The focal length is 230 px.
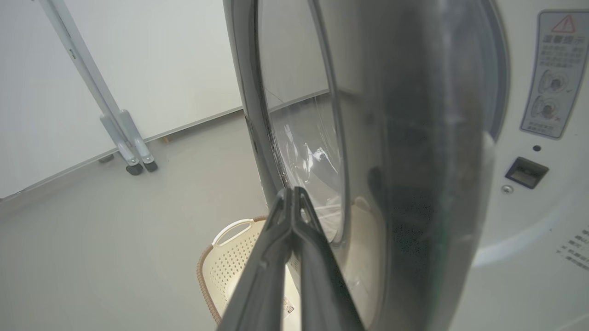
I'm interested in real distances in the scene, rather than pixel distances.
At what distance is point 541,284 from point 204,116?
4.307ft

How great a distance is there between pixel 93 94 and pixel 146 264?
0.744 metres

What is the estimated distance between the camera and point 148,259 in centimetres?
61.1

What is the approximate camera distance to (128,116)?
3.289 ft

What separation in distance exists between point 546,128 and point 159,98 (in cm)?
124.3

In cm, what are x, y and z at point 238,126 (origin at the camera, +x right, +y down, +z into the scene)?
(-29.2, -20.0, 120.3)

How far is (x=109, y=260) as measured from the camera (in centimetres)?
60.2

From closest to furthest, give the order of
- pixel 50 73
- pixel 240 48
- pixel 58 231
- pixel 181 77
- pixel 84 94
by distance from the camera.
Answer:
1. pixel 240 48
2. pixel 58 231
3. pixel 50 73
4. pixel 84 94
5. pixel 181 77

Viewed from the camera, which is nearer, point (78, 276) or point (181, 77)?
point (78, 276)

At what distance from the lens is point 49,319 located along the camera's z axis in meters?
0.479

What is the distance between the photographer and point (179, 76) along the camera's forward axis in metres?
1.061

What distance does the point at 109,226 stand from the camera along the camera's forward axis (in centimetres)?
68.6

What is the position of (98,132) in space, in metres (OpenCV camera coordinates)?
(-0.850, -0.139, 0.969)

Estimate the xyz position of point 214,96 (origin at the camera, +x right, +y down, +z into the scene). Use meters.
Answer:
(-0.420, -0.362, 1.212)

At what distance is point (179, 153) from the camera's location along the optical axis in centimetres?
100.2

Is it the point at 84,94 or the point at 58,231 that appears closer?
the point at 58,231

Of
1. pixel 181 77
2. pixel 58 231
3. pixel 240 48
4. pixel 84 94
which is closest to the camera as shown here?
pixel 240 48

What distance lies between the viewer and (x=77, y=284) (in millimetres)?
547

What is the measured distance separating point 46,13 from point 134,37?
26.5 cm

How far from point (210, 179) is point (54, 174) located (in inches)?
26.10

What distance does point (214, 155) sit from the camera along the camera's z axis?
0.992m

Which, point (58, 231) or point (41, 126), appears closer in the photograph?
point (58, 231)

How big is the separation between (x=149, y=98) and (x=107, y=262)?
2.409 ft
